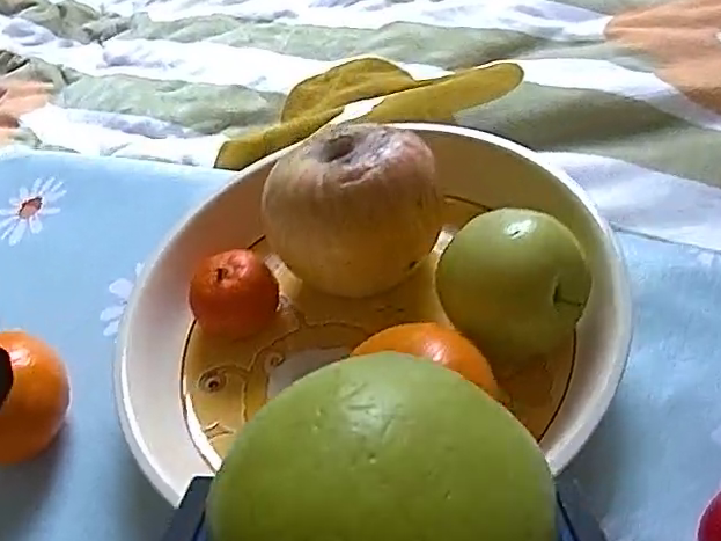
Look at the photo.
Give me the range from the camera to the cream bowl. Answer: About 0.287 metres.
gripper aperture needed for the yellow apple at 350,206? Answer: Best guess: 0.071 metres.
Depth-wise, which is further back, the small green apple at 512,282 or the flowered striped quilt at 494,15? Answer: Looks like the flowered striped quilt.
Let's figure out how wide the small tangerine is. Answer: Just about 0.038 metres.
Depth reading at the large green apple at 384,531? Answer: It's about 0.083 metres away.
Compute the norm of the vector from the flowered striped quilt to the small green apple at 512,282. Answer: Around 0.609 metres.
